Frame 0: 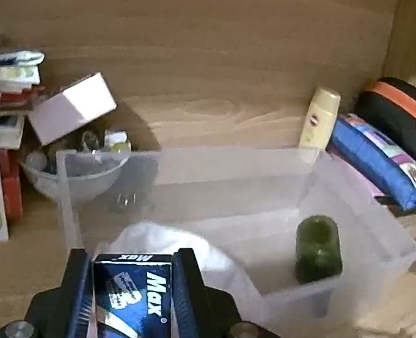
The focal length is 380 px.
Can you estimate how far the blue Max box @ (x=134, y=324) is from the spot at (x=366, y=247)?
267mm
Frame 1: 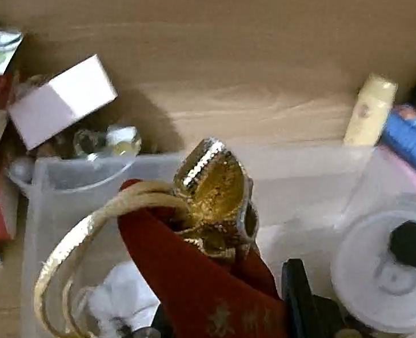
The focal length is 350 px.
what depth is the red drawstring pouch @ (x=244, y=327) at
78mm
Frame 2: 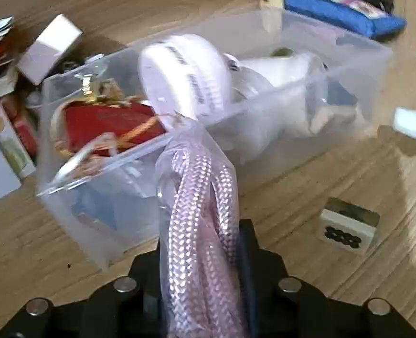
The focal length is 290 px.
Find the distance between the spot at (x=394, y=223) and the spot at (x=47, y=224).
259mm
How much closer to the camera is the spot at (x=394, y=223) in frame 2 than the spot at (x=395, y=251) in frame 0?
121mm
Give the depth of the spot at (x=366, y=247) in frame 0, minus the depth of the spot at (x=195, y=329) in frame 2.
240mm
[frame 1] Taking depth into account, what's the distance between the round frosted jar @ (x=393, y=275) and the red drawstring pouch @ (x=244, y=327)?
93mm
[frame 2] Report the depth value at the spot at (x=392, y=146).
212mm
